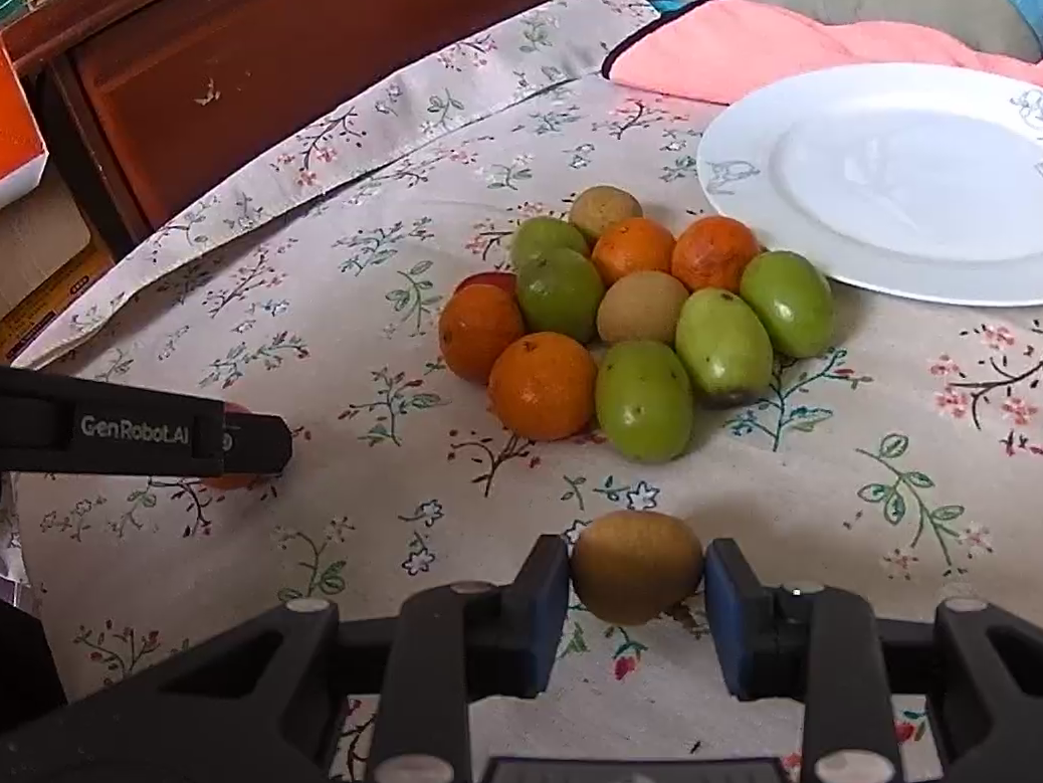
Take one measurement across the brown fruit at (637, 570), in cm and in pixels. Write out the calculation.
True size ≈ 2.2 cm
Endpoints: (637, 511), (637, 624)
Size in pixels = 624 - 511 = 113 px
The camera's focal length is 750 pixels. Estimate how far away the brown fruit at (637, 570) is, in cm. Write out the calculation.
Distance from the camera = focal length · true size / size in pixels = 750 · 2.2 / 113 = 14.6 cm
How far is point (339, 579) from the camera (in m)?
0.199
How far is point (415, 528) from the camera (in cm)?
20.9
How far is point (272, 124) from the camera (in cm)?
39.2
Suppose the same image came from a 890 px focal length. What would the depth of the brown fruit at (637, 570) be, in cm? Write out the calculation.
Distance from the camera = focal length · true size / size in pixels = 890 · 2.2 / 113 = 17.3 cm
